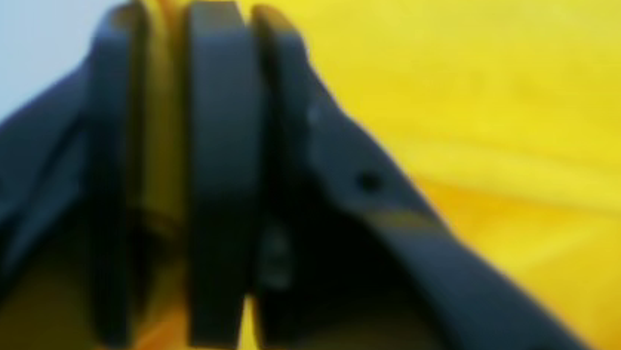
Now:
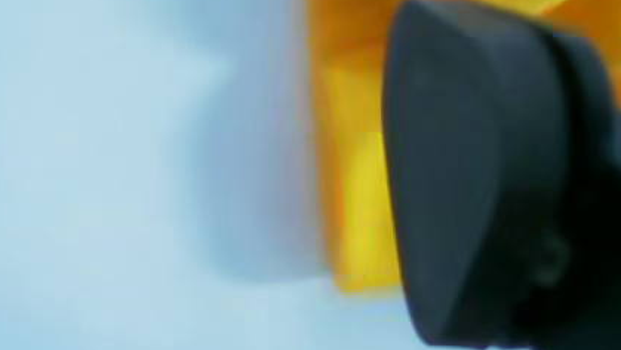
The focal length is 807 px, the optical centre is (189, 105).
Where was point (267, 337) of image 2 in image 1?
out of view
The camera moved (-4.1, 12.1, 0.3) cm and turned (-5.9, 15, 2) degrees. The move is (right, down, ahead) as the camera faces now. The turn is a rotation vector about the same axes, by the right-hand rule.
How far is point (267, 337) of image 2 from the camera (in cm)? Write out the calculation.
Same point in image 1: out of view, so can't triangulate
Estimated depth ≈ 21.9 cm
